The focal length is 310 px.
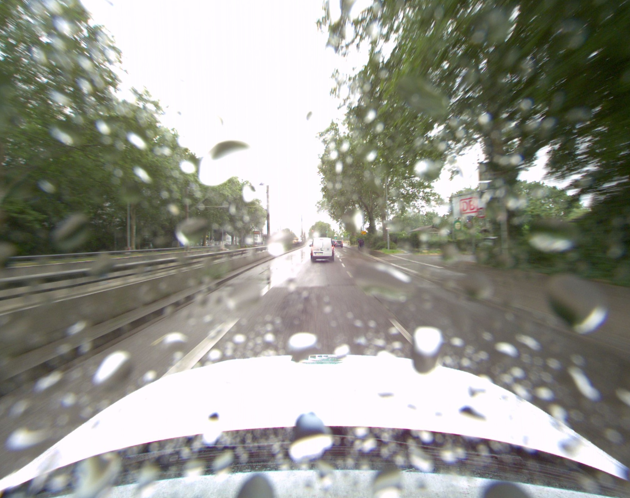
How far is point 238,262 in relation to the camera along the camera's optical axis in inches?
637

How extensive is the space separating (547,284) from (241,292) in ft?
30.0

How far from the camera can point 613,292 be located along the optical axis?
778cm

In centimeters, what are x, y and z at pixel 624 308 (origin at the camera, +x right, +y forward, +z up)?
(614, 629, -115)

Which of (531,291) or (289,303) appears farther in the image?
(531,291)

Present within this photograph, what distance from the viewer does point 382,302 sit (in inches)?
295

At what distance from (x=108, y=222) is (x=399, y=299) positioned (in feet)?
178

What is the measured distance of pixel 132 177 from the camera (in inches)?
1163

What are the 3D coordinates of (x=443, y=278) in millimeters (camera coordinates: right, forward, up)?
(4989, 12265, -1115)

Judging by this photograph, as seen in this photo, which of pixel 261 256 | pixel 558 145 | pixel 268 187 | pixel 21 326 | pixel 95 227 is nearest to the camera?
pixel 21 326

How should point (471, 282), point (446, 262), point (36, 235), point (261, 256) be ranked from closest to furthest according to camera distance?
point (471, 282), point (446, 262), point (261, 256), point (36, 235)

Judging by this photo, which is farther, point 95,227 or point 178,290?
point 95,227

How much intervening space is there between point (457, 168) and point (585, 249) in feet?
56.7

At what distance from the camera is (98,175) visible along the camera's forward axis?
38.2m

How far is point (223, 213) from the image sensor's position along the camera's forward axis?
68582 millimetres

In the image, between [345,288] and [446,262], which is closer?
[345,288]

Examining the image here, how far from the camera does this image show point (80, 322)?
16.3 ft

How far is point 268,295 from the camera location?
8.54m

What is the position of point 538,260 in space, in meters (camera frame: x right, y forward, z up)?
(9.02, 12.70, -0.45)

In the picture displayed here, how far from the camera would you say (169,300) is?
7331 mm

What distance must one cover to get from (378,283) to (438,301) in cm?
339

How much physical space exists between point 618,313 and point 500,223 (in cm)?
1082

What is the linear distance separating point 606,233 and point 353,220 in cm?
5785
